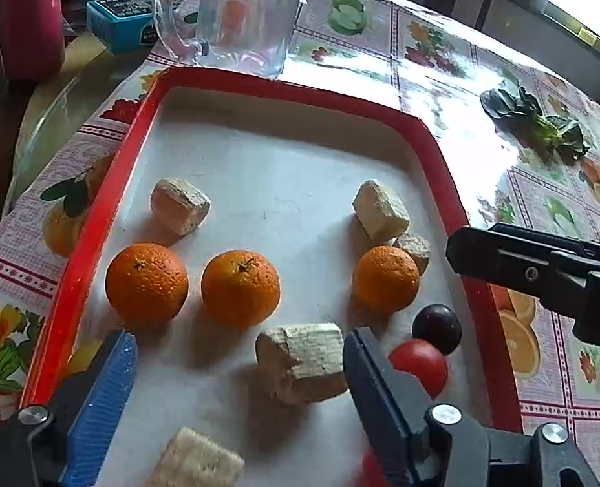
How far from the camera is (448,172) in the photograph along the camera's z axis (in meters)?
0.262

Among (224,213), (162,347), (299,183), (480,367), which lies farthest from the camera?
(299,183)

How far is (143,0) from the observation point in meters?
0.337

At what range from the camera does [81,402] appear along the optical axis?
74 mm

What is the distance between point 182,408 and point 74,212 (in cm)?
12.5

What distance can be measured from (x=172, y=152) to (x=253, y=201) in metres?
0.063

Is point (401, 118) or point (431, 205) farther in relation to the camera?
point (401, 118)

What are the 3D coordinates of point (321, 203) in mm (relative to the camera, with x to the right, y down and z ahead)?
(13, -25, 247)

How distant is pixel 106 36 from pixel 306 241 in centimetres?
28.6

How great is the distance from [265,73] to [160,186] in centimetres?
16.9

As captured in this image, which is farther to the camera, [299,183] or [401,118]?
[401,118]

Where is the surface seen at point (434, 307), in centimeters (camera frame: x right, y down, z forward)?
(7.0, 3.2, 19.6)

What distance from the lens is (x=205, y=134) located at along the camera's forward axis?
260 millimetres

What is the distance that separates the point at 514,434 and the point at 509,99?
48.7 cm

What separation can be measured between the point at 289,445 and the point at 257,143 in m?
0.194

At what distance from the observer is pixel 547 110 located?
1.565ft

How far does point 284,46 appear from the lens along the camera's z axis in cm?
30.3

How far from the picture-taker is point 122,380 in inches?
3.89

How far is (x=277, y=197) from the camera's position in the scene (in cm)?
24.1

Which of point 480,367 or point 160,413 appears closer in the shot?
point 160,413

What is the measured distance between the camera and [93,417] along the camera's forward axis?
0.248 ft

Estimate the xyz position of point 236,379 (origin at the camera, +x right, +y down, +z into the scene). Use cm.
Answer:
(-2.6, 5.9, 16.4)

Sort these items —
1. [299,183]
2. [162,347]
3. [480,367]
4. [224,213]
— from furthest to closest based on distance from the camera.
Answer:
[299,183] → [224,213] → [480,367] → [162,347]
